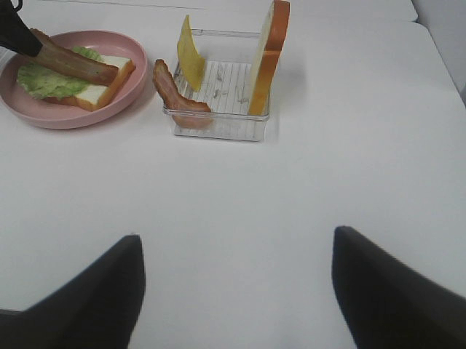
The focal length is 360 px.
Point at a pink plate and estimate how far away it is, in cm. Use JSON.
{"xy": [39, 113], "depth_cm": 49.4}
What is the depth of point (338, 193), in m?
0.419
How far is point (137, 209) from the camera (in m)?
0.405
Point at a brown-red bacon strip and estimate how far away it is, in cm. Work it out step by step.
Location: (55, 57)
Edges: (63, 74), (73, 52)
Size in pixels = sqrt((73 - 63)^2 + (74 - 52)^2) = 24 px
Physical size: about 3.4 cm
Distance = focal length * physical size / size in pixels = 360 * 3.4 / 24 = 51.0 cm
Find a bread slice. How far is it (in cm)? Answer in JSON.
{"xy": [274, 27], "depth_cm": 41.1}
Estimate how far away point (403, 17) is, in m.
0.666
